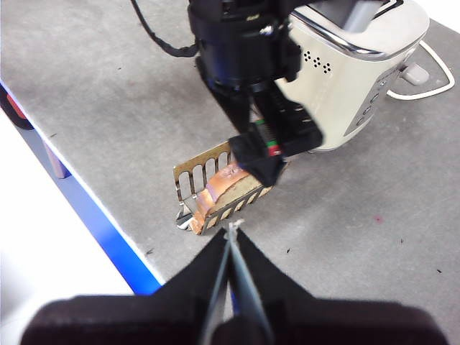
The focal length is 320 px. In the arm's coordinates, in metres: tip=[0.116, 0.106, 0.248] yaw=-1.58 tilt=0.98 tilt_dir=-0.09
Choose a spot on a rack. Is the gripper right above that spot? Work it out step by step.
Rack: pixel (216, 183)
Where the gripper would land: (203, 331)
Error right in the image: about -0.002 m
Error up in the image: about 0.099 m
Image right, in the arm's axes = (cos(yaw), sin(yaw)) = (cos(-1.58), sin(-1.58)) = (-0.009, -1.000)
Image up, in the arm's axes = (-sin(yaw), cos(yaw)) = (1.000, -0.009)
Move = error right * image right + error up * image up = -0.002 * (-0.009, -1.000) + 0.099 * (1.000, -0.009) = (0.099, 0.001) m
Target = tip + move = (0.116, 0.106) + (0.099, 0.001) = (0.215, 0.107) m
Length of the move = sqrt(0.099^2 + 0.001^2) = 0.099 m
Lined up (within 0.02 m)? 0.099 >= 0.02, so no
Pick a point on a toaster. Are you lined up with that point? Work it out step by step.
Toaster: pixel (359, 72)
Where the gripper would land: (203, 331)
Error right in the image: about 0.140 m
Error up in the image: about 0.225 m
Image right, in the arm's axes = (cos(yaw), sin(yaw)) = (cos(-1.58), sin(-1.58)) = (-0.009, -1.000)
Image up, in the arm's axes = (-sin(yaw), cos(yaw)) = (1.000, -0.009)
Move = error right * image right + error up * image up = 0.140 * (-0.009, -1.000) + 0.225 * (1.000, -0.009) = (0.224, -0.142) m
Target = tip + move = (0.116, 0.106) + (0.224, -0.142) = (0.340, -0.036) m
Length of the move = sqrt(0.224^2 + (-0.142)^2) = 0.265 m
Lined up (within 0.02 m)? 0.265 >= 0.02, so no
